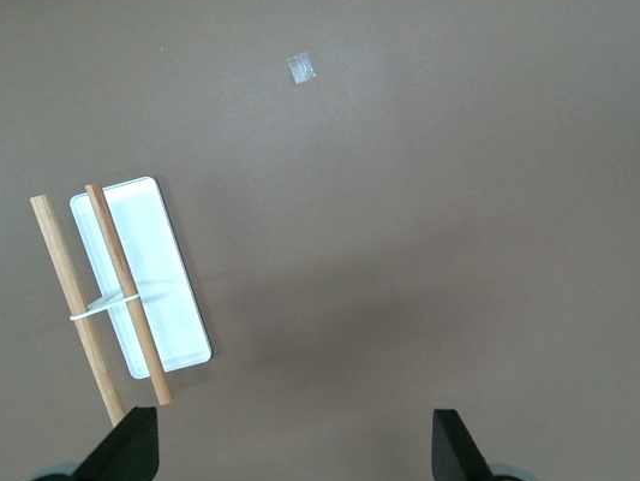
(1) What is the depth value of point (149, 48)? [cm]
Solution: 53.7 centimeters.
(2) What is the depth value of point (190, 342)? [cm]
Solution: 58.8 centimeters.
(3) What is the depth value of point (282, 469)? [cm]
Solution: 62.2 centimeters.
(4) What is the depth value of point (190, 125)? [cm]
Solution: 55.1 centimeters.
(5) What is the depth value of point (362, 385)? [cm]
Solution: 60.5 centimeters.
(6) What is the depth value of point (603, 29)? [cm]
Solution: 53.9 centimeters.
